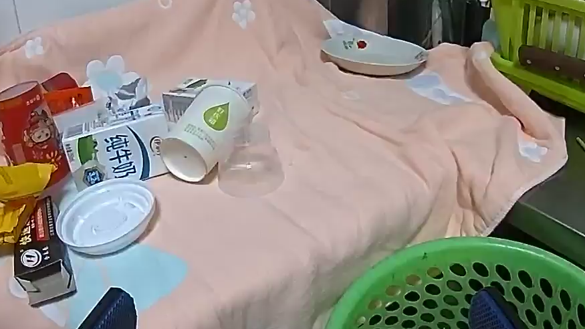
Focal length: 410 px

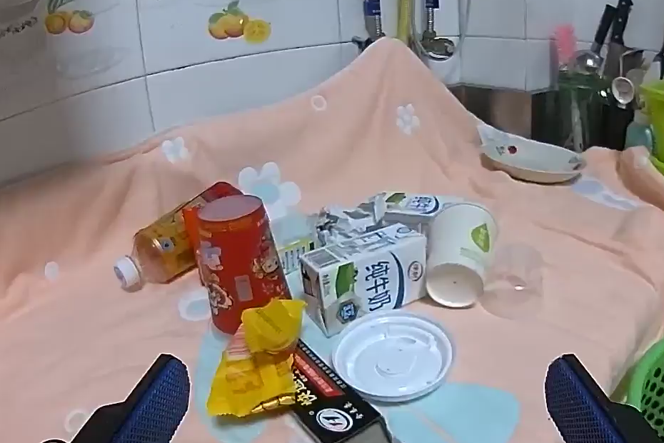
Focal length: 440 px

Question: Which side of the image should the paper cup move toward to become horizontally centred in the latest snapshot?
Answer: Left.

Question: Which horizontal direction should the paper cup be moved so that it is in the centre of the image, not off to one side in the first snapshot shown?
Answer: Right.

